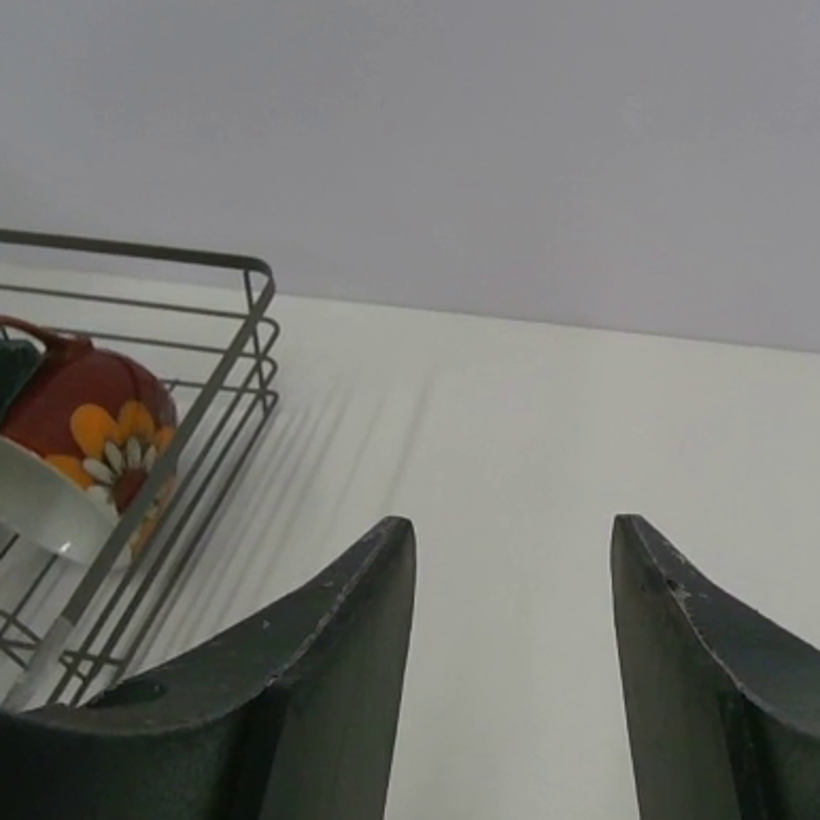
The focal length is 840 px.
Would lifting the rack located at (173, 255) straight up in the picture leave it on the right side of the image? No.
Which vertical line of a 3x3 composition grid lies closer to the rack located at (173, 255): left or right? Left.
